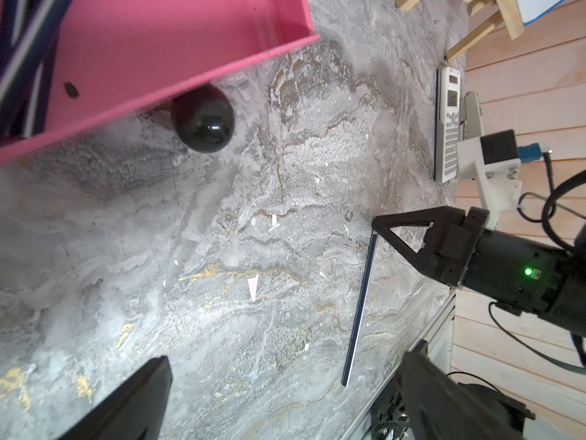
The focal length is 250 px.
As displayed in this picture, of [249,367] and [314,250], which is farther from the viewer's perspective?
[314,250]

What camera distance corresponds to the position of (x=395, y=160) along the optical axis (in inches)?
12.78

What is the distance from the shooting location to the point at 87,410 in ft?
0.38

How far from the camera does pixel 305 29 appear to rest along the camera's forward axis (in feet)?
0.47

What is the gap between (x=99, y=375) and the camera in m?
0.12

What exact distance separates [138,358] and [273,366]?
109 mm

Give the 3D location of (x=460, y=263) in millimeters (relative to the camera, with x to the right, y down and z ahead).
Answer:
(145, 35, 218)

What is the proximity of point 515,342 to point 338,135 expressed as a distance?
631 millimetres

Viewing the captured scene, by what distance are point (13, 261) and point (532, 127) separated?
0.71m

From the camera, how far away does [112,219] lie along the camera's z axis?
4.64 inches

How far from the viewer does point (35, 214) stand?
0.10 m

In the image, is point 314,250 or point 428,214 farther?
point 428,214

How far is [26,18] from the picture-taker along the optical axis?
0.08 meters

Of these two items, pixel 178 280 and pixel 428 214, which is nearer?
pixel 178 280

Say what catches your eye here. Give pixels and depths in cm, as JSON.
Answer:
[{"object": "pencil", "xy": [360, 308], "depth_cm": 29.3}, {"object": "open pink drawer", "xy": [167, 38], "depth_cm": 12.0}, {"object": "calculator", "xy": [447, 126], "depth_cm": 41.2}]

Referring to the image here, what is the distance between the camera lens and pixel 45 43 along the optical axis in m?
0.09

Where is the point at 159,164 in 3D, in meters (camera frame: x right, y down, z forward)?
(-0.072, -0.028, 0.130)

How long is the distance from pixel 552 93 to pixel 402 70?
36.1 cm
